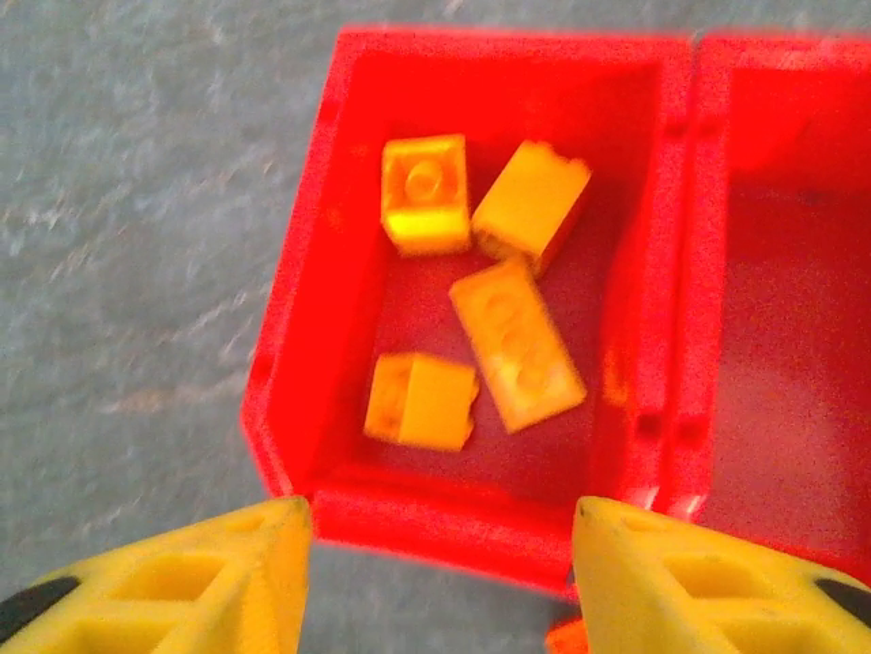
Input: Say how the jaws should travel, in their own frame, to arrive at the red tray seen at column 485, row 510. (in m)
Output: Right: 0.015 meters; down: 0.068 meters; forward: 0.070 meters
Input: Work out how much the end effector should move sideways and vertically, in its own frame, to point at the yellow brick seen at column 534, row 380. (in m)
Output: Right: 0.036 meters; down: 0.038 meters
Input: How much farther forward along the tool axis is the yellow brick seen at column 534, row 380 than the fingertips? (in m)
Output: 0.108 meters
